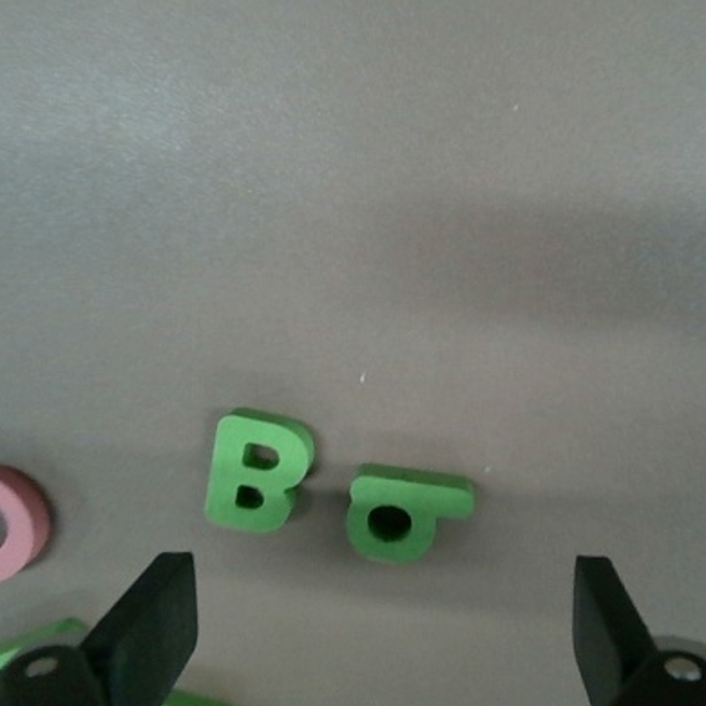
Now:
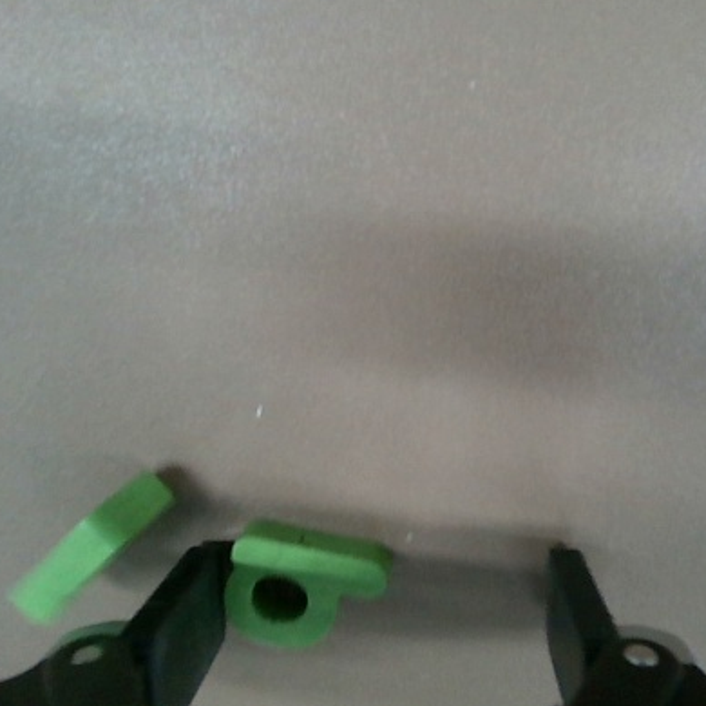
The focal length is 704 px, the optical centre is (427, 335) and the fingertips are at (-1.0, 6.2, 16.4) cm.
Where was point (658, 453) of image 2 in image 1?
[681, 388]
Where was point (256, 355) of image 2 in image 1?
[357, 334]
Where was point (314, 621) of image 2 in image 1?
[417, 540]
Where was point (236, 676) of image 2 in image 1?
[355, 587]
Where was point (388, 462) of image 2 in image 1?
[468, 410]
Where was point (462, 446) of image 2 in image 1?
[526, 393]
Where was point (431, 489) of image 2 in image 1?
[504, 429]
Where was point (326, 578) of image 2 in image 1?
[425, 504]
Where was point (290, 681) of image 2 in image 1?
[400, 590]
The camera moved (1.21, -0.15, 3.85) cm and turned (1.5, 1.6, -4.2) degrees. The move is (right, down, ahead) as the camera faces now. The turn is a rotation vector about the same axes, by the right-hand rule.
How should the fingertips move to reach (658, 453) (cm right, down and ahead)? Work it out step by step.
Same point in image 1: (681, 388)
Lens distortion: small
Without the rotation = (681, 388) rotated by (-1.5, -1.6, 4.2) degrees = (654, 424)
Disparity in y = 424 - 453 = -29 px
Pixels from centre = 424 - 335 = 89 px
Depth = (focal length * move down - pixels from centre * move ahead) / disparity = (704 * (-0.15) - 89 * 3.85) / (-29) = (-105.6 - 342.65) / (-29) = -448.25 / (-29) = 15.5 cm
Right of the camera = (x - centre x) * depth / focal length = (658 - 427) * 15.5 / 704 = 5.1 cm
Down from the camera = (y - centre y) * depth / focal length = (453 - 335) * 15.5 / 704 = 2.6 cm
Offset = (right, down, depth) - fingertips = (5.1, 2.6, 15.5) - (-1.0, 6.2, 16.4) = (6.1, -3.6, -0.9) cm
Between the fingers? no
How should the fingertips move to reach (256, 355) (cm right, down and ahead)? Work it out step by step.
Same point in image 1: (357, 334)
Lens distortion: small
Without the rotation = (357, 334) rotated by (-1.5, -1.6, 4.2) degrees = (337, 347)
Disparity in x = 337 - 256 = 81 px
Pixels from centre = 337 - 427 = -90 px
Depth = (focal length * move right - pixels from centre * move ahead) / disparity = (704 * 1.21 - (-90) * 3.85) / 81 = (851.84 - (-346.5)) / 81 = 1198.34 / 81 = 14.8 cm
Right of the camera = (x - centre x) * depth / focal length = (256 - 427) * 14.8 / 704 = -3.6 cm
Down from the camera = (y - centre y) * depth / focal length = (355 - 335) * 14.8 / 704 = 0.4 cm
Offset = (right, down, depth) - fingertips = (-3.6, 0.4, 14.8) - (-1.0, 6.2, 16.4) = (-2.6, -5.8, -1.6) cm
Between the fingers? no
